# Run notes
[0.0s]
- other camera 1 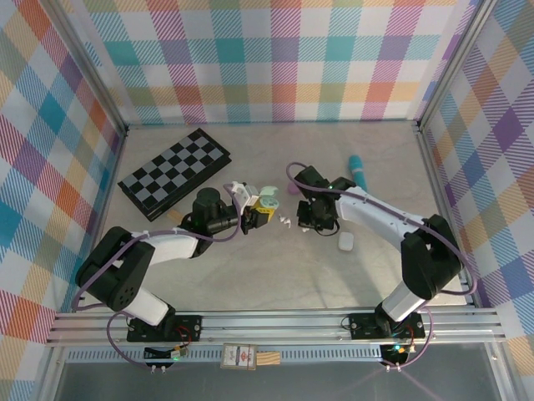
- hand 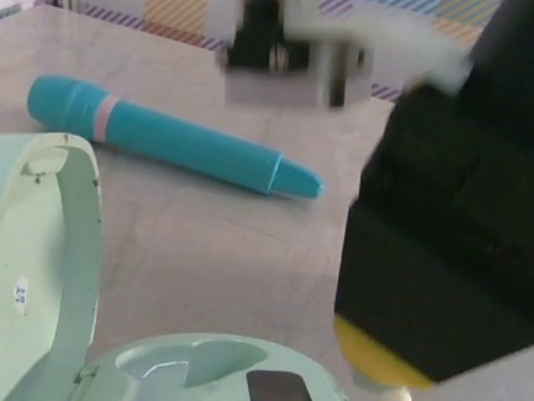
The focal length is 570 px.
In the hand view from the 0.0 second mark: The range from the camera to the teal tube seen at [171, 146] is 42.4 cm.
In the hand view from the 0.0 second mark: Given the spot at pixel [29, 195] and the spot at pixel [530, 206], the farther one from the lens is the spot at pixel [530, 206].
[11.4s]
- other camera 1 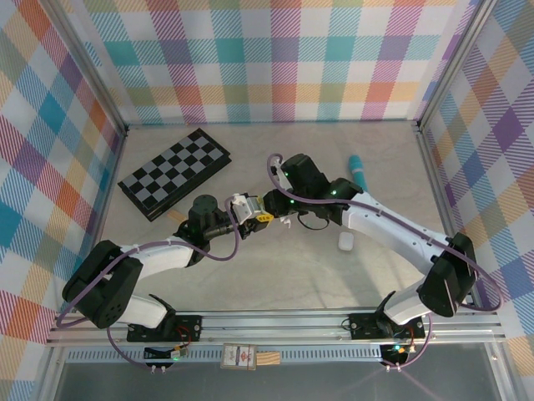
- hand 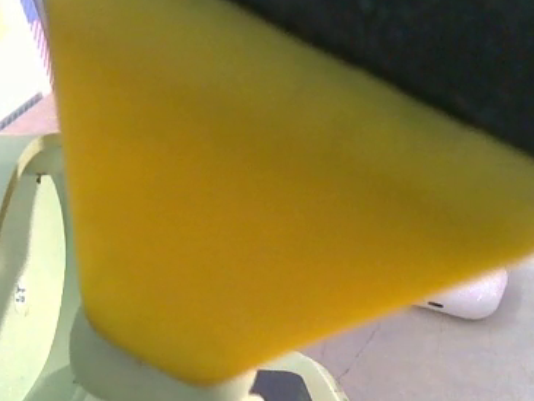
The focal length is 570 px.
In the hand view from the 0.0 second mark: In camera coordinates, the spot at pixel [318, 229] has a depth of 41.0 cm.
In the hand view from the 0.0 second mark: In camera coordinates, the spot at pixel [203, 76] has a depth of 59.9 cm.
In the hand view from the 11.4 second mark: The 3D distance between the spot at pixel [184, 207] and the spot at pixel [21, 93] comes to 78.1 cm.
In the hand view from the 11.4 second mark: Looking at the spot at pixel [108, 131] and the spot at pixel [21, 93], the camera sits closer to the spot at pixel [108, 131].
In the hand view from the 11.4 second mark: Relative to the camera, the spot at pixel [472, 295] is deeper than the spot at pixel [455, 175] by 29.4 cm.
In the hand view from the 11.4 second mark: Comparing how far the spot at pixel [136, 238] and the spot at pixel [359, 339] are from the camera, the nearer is the spot at pixel [136, 238].
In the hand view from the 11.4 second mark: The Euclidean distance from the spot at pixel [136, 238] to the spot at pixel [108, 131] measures 0.9 cm.
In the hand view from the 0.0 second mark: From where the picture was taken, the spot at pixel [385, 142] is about 15.2 cm away.
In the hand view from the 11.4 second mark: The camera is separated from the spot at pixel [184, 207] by 3.6 cm.
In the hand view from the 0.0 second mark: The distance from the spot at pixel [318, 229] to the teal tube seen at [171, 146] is 12.4 cm.
